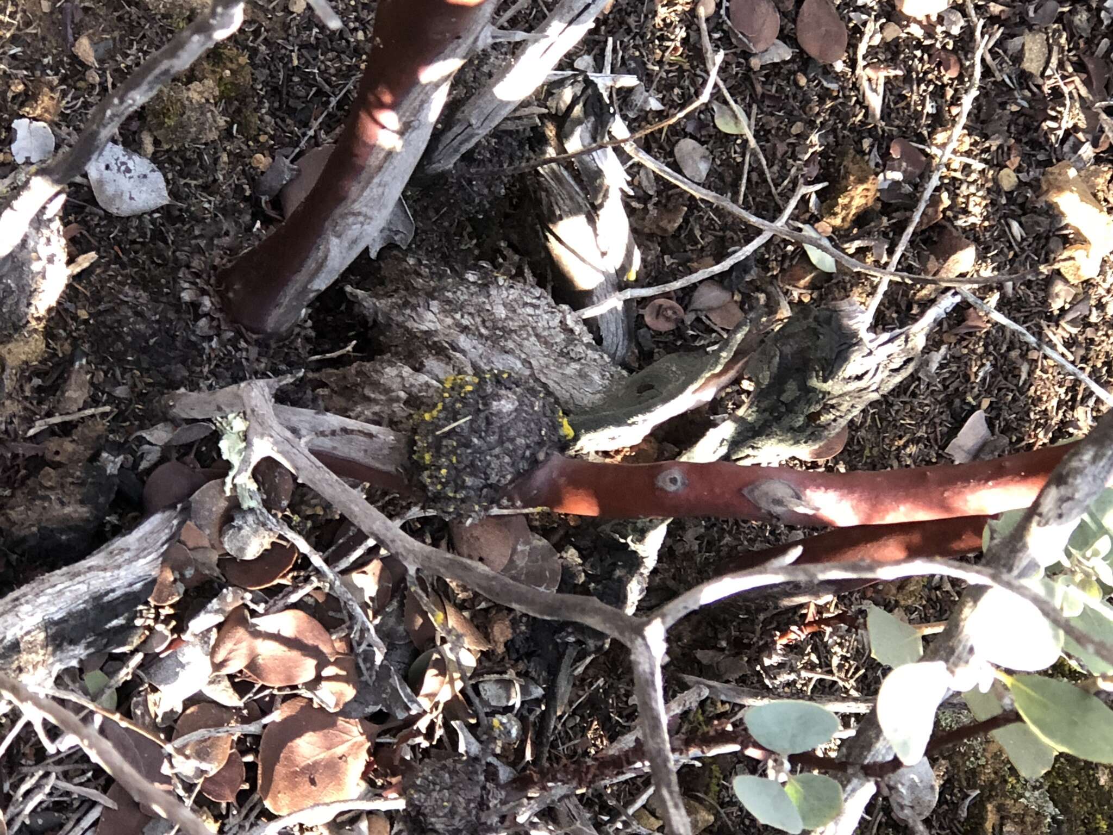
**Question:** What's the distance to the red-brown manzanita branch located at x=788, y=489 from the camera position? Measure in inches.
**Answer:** 15.2

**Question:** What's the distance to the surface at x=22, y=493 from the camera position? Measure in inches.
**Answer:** 16.4

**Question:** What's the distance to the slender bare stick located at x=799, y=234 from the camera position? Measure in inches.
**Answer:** 18.1

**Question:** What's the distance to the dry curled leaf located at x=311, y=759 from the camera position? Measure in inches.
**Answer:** 16.9

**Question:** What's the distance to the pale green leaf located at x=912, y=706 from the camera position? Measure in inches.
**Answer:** 12.2

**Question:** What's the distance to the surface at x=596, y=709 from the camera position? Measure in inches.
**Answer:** 19.3

